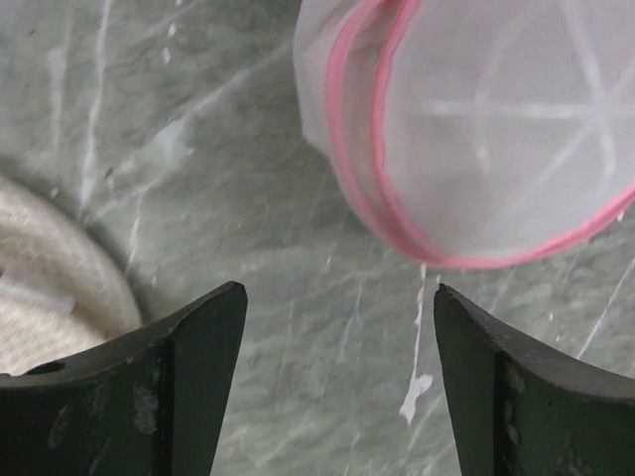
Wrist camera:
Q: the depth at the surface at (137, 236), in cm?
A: Around 18.2 cm.
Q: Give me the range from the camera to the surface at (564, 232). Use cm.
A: Around 19.5 cm.
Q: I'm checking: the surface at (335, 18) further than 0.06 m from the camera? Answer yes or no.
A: Yes.
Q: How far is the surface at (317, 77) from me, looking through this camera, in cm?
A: Around 13.0 cm.
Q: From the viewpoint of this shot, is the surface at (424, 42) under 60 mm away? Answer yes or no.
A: No.
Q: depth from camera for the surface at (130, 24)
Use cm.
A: Around 15.7 cm.
